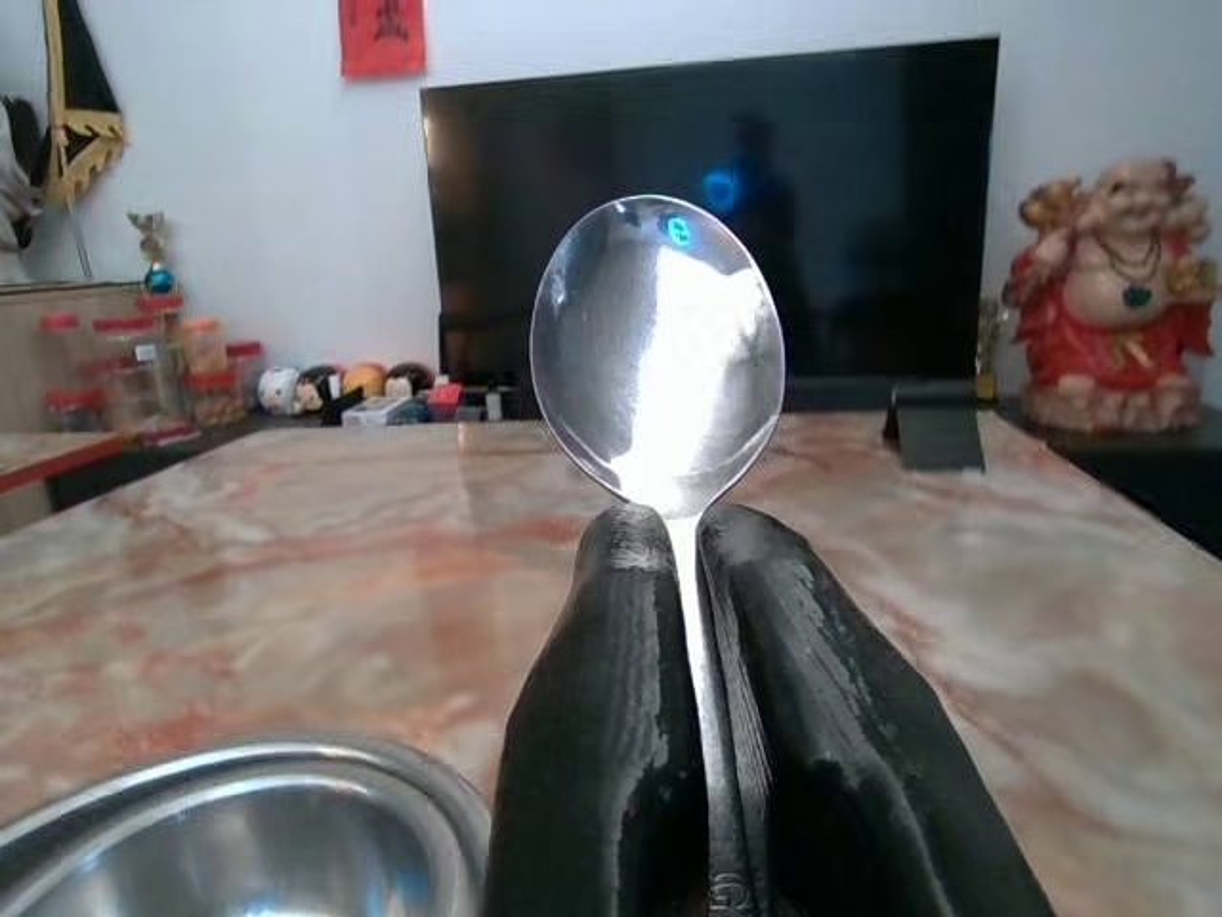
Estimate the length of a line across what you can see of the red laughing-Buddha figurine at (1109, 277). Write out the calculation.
True size ≈ 45.1 cm
Edges: (1099, 177), (1125, 431)
Apparent size = √((1125 - 1099)² + (431 - 177)²) = 255 px
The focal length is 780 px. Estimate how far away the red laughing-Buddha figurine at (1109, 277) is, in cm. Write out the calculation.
Depth = focal length × true size / apparent size = 780 × 45.1 / 255 = 138.0 cm
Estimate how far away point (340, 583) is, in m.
0.494
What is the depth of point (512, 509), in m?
0.612
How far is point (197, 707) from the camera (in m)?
0.365
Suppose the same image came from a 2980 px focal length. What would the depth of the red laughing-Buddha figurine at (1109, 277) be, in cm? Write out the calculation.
Depth = focal length × true size / apparent size = 2980 × 45.1 / 255 = 527.1 cm
